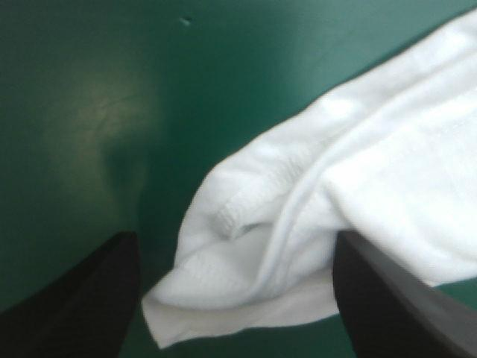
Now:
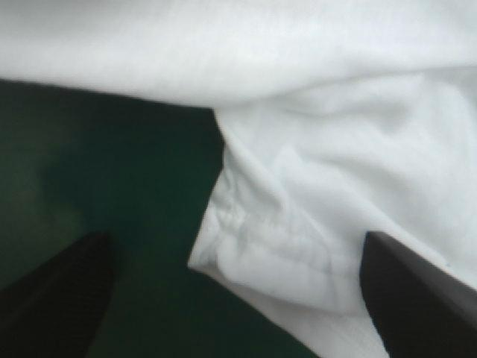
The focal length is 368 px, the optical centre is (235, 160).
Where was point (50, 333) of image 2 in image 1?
on the gripper
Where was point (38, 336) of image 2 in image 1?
on the gripper
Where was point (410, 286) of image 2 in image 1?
on the gripper
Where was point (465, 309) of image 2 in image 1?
on the gripper
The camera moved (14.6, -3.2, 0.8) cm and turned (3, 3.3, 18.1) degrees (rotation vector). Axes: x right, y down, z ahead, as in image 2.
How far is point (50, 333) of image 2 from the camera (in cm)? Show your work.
Same point in image 1: it moves with the camera, so can't triangulate
Depth by eye ≈ 8.4 cm
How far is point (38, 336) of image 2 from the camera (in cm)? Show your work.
Same point in image 1: it moves with the camera, so can't triangulate
Depth by eye ≈ 7.9 cm
